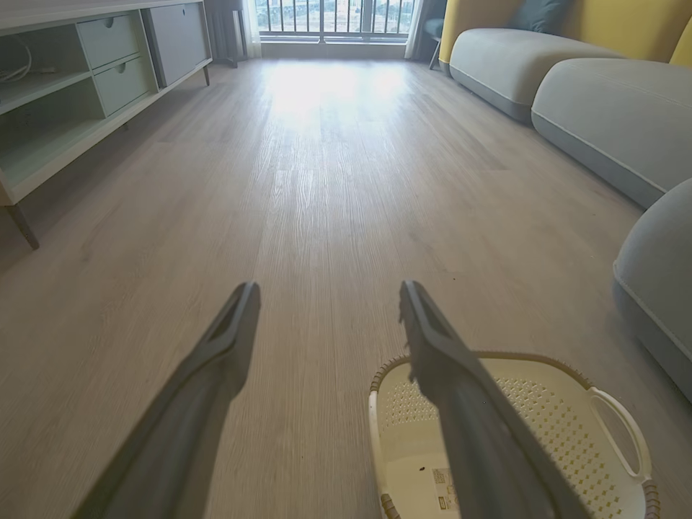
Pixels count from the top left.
How far is the spot at pixel (455,21) from where the picture was taken?
A: 99.2 in
B: 198.8 in
A: 99.2 in
For this image, is the spot at pixel (486,327) less than 50 in away from the camera?
A: No
B: Yes
B: Yes
Tell me the distance from the viewpoint to the spot at pixel (73,87).
A: 43.5 in
B: 88.7 in
A: 43.5 in
Please compute the straight-line distance between the spot at pixel (455,21) and the spot at pixel (192,60).
A: 372.7 in
B: 74.0 in
C: 126.8 in
D: 217.4 in
B: 74.0 in
Which one is farther, camera-wise: the spot at pixel (80,29) or the spot at pixel (589,484)?
A: the spot at pixel (80,29)
B: the spot at pixel (589,484)
A: the spot at pixel (80,29)
Can you tell how far the spot at pixel (495,135) is from the camera?
A: 126.7 in
B: 66.2 in
B: 66.2 in
Q: distance between the spot at pixel (495,135) and the spot at pixel (589,484)?
A: 30.1 in
B: 62.0 in
B: 62.0 in
